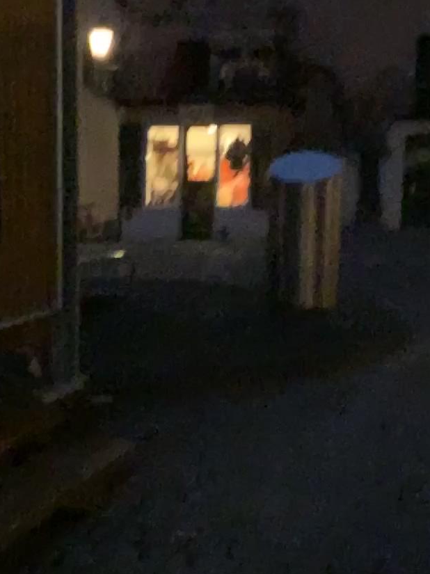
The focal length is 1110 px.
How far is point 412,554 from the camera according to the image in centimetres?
359

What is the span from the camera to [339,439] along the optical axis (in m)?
4.83

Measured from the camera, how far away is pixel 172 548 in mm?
3544

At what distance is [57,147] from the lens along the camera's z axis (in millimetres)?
4398

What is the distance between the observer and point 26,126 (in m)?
4.15

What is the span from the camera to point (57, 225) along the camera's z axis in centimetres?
450
